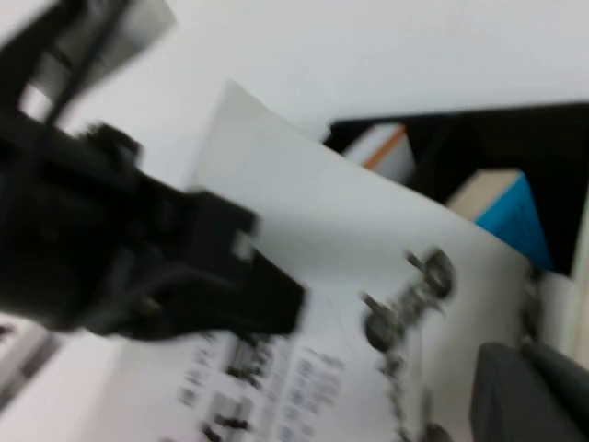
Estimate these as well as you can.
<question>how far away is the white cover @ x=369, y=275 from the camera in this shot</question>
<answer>22.7 cm.</answer>
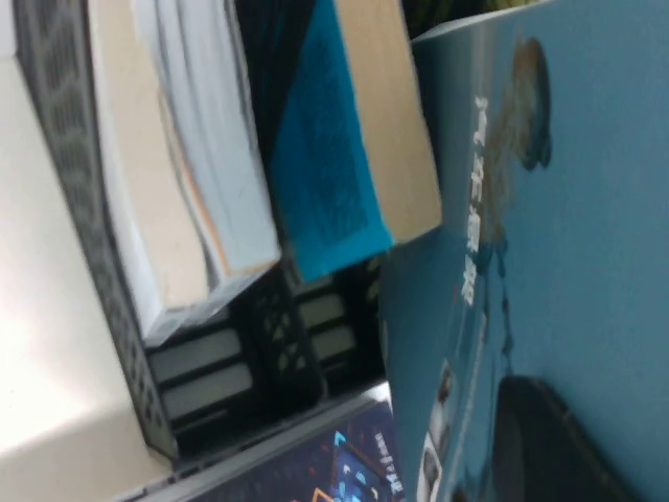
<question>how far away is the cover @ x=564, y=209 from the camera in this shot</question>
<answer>10.4 cm.</answer>
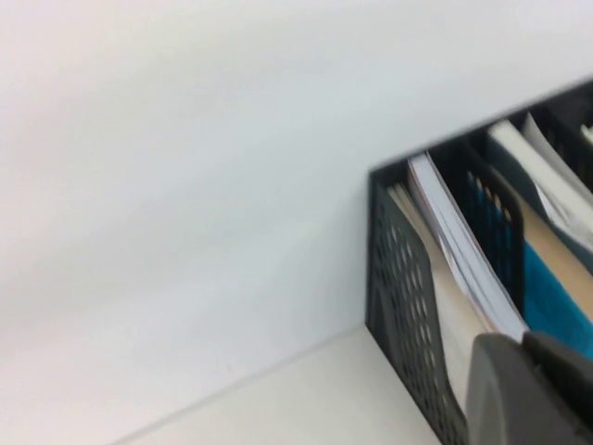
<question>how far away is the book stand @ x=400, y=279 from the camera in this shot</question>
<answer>50.0 cm.</answer>
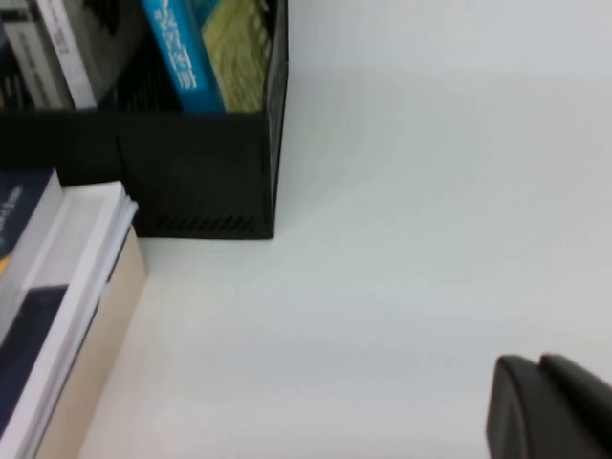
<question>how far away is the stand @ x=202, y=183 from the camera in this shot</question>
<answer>34.0 cm.</answer>
